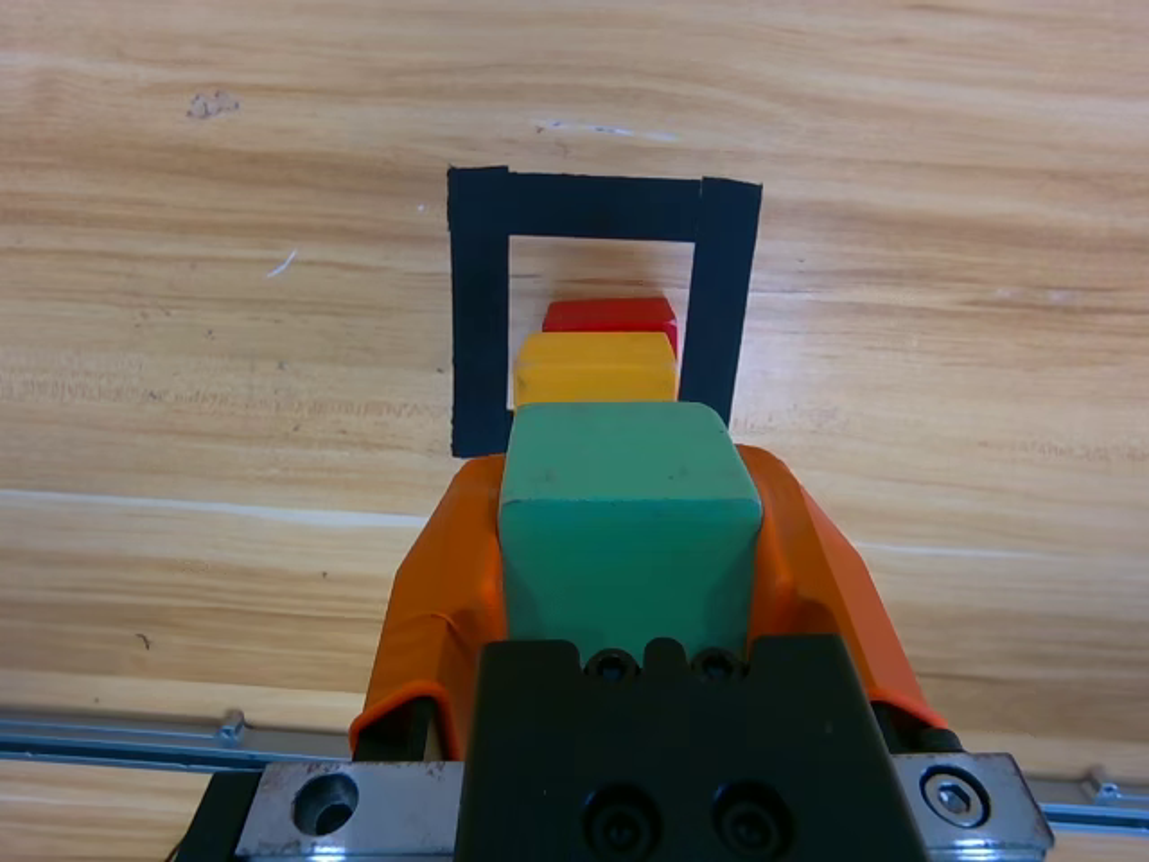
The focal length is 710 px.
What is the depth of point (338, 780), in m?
0.077
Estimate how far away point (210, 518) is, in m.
0.284
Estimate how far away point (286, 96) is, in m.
0.224
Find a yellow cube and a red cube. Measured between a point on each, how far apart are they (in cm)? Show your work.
Yellow cube: at (564, 367), depth ≈ 18.2 cm
Red cube: at (571, 315), depth ≈ 22.9 cm
Difference in the image plane ≈ 2.2 cm
Depth difference = 22.9 - 18.2 = 4.7 cm
Straight-line distance = √(difference in the image plane² + depth difference²) = √(2.2² + 4.7²) = 5.2 cm
